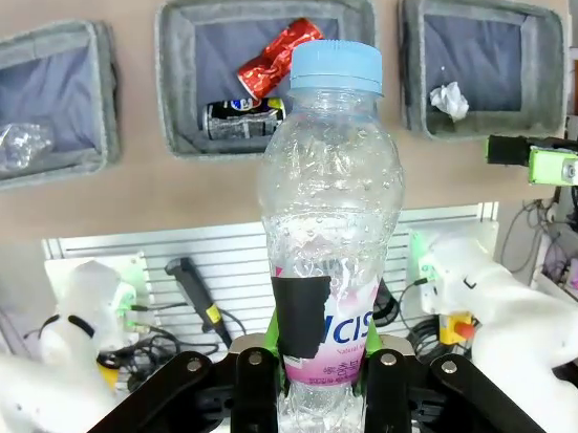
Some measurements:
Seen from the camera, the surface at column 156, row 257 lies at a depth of 77 centimetres.
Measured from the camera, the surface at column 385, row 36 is 53 centimetres away.
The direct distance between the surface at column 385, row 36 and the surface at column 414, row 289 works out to 58 centimetres.
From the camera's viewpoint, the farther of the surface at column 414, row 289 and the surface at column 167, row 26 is the surface at column 414, row 289.
